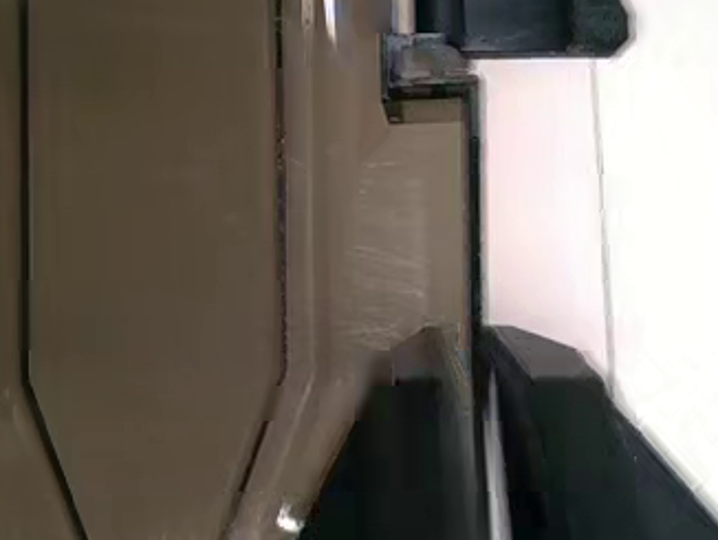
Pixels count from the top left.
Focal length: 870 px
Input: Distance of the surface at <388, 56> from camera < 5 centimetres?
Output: Nope
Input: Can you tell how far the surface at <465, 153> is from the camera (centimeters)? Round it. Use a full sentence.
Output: Seen from the camera, the surface at <465, 153> lies at a depth of 10 centimetres.
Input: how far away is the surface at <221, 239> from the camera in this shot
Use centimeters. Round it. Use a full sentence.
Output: From the lens, the surface at <221, 239> is about 11 centimetres away.
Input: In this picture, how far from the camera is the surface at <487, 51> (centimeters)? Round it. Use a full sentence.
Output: The distance between the lens and the surface at <487, 51> is 10 centimetres.
